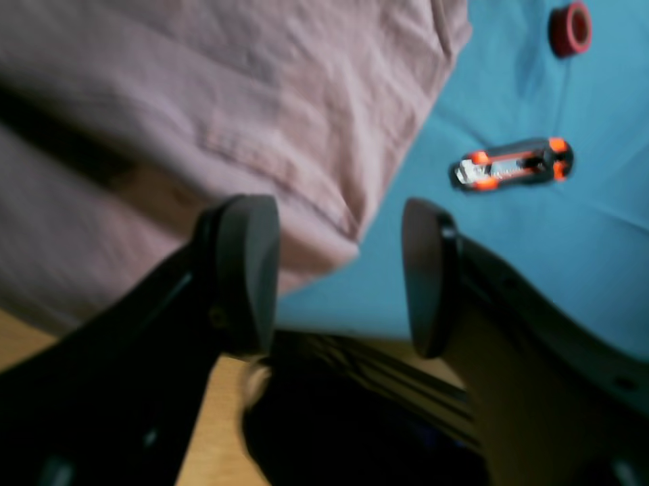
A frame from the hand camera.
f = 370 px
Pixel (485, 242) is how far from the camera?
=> 32.6 cm
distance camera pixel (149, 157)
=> 17.0 cm
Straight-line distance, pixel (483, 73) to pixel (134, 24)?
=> 26.4 cm
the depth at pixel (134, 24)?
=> 16.1 cm
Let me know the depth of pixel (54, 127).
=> 15.6 cm
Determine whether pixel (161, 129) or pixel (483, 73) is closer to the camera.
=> pixel (161, 129)
